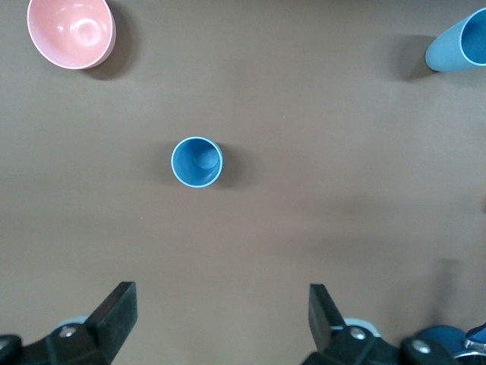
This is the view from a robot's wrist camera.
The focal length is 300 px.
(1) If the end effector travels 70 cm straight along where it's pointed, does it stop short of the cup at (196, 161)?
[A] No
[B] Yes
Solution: [A]
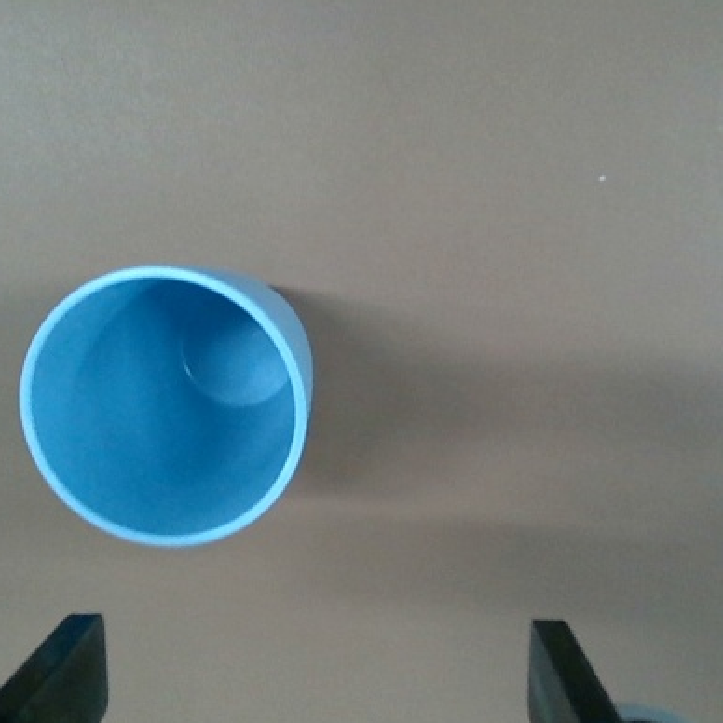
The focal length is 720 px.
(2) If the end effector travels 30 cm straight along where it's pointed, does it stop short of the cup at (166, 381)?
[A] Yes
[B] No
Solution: [B]
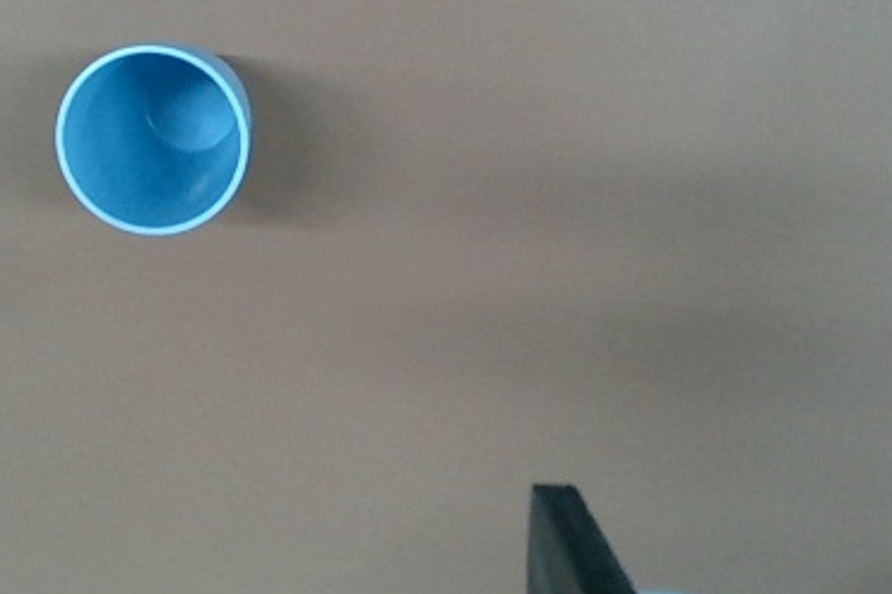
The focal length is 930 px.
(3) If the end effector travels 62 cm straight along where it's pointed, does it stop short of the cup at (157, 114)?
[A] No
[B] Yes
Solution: [A]
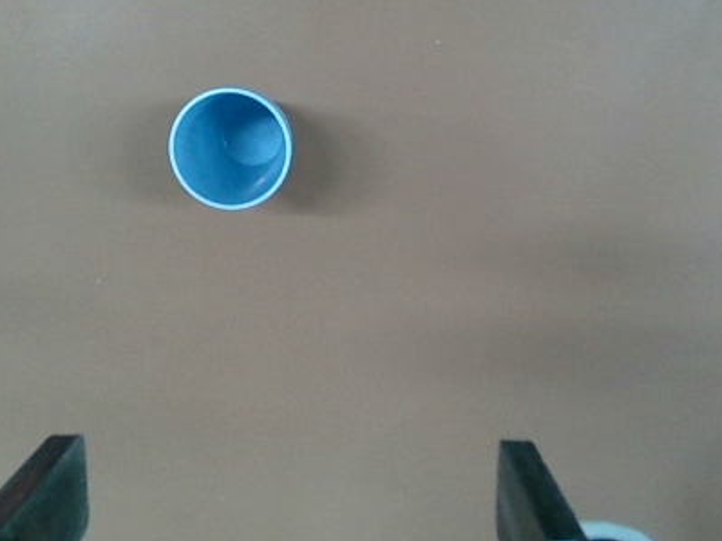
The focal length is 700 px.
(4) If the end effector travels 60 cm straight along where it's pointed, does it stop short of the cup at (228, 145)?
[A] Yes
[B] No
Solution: [B]
